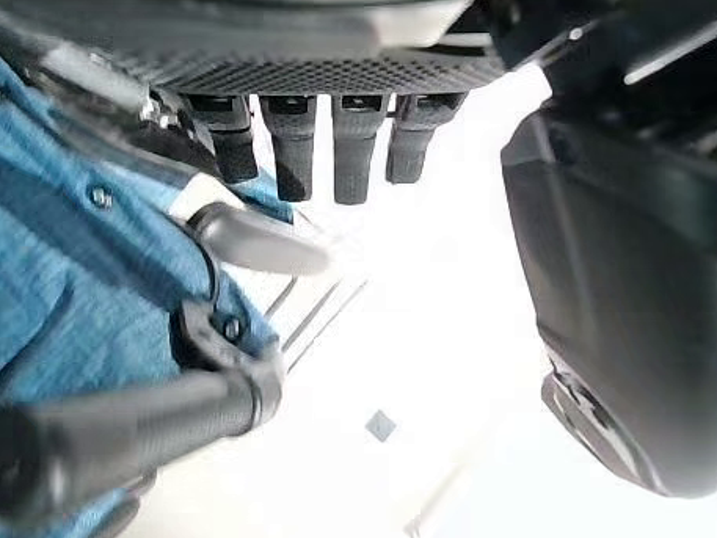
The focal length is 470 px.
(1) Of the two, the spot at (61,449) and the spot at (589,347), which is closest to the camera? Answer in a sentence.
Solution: The nearer one is the spot at (589,347).
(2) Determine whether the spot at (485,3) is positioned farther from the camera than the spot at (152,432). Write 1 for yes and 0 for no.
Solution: 0
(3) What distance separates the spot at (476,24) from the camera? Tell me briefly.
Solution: About 2.6 in from the camera.
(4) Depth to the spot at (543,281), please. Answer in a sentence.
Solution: I'd estimate 3.2 in.
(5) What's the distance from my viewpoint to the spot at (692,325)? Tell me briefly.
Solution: Roughly 2.4 in from the viewpoint.
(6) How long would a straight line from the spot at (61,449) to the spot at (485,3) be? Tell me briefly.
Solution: Close to 6.2 in.
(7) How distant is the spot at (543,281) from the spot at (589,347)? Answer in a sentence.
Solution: It comes to 0.5 in.
